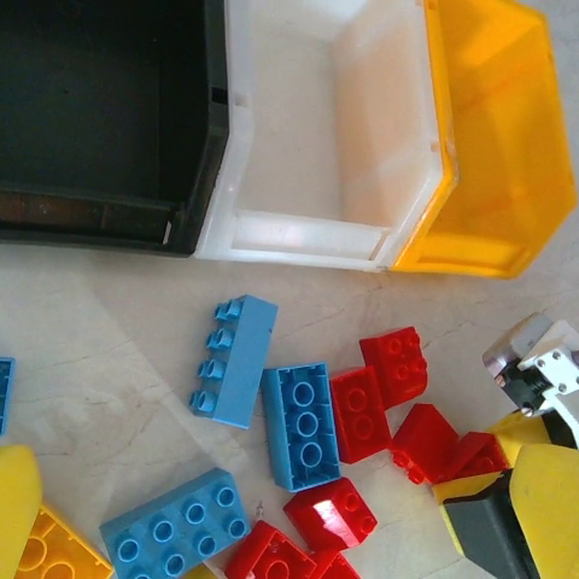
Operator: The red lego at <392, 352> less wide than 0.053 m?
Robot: Yes
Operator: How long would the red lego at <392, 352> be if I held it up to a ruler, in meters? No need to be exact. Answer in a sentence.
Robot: It comes to about 0.04 m.
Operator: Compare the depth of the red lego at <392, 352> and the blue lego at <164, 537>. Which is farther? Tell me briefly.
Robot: The red lego, by depth.
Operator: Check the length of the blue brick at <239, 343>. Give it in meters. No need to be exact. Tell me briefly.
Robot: Best guess, 0.06 m.
